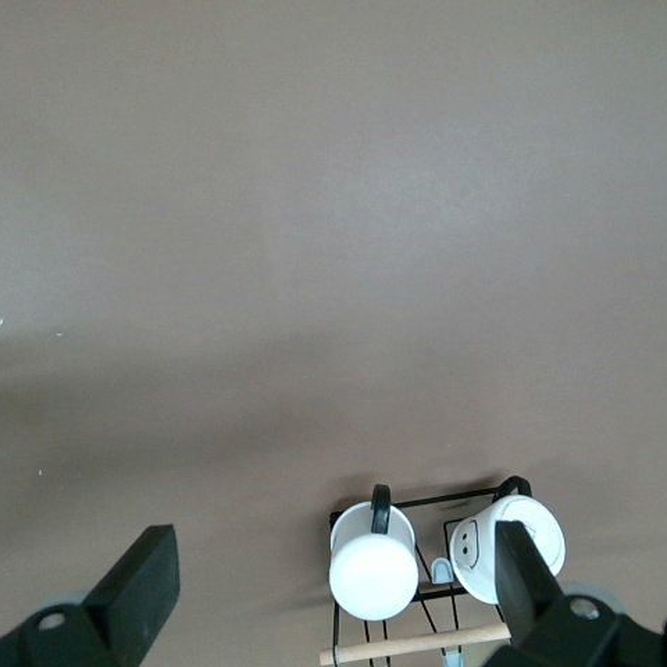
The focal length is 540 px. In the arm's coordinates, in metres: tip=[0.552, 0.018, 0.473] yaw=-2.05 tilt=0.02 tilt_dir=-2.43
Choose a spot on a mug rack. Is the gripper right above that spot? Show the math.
Mug rack: pixel (473, 638)
Spot straight below the gripper: (351, 336)
Gap right in the picture: about 0.115 m
Gap up in the picture: about -0.276 m
Picture right, in the arm's axes = (cos(yaw), sin(yaw)) = (cos(-2.05), sin(-2.05)) = (-0.461, -0.887)
Picture up, in the arm's axes = (-sin(yaw), cos(yaw)) = (0.887, -0.461)
Move = gap right * picture right + gap up * picture up = 0.115 * (-0.461, -0.887) + (-0.276) * (0.887, -0.461) = (-0.298, 0.025) m
Target = tip + move = (0.552, 0.018) + (-0.298, 0.025) = (0.254, 0.043) m
Distance to move = sqrt((-0.298)^2 + 0.025^2) = 0.299 m
Lined up (within 0.02 m)? 0.299 >= 0.02, so no
